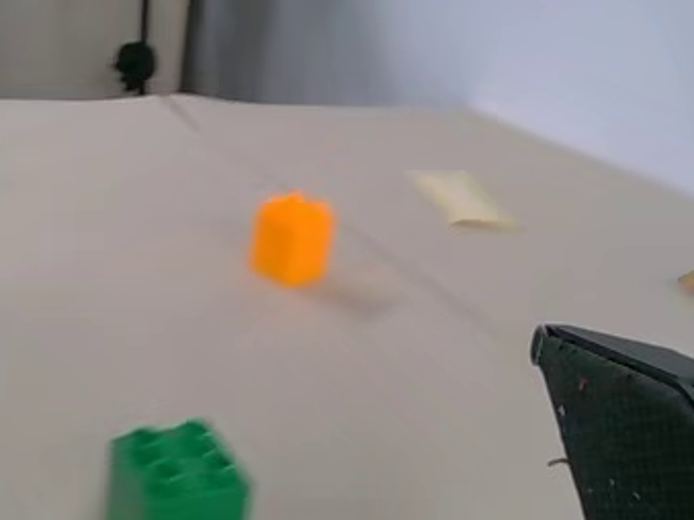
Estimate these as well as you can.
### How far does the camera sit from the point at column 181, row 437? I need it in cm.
Approximately 22.9 cm.

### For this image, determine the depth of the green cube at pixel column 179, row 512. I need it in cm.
About 21.0 cm from the camera.

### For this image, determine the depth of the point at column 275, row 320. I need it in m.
Close to 0.400 m.

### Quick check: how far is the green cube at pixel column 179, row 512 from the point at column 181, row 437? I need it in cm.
Roughly 2.6 cm.

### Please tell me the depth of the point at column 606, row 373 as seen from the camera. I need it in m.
Roughly 0.091 m.

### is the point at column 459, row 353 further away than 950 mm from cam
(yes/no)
No

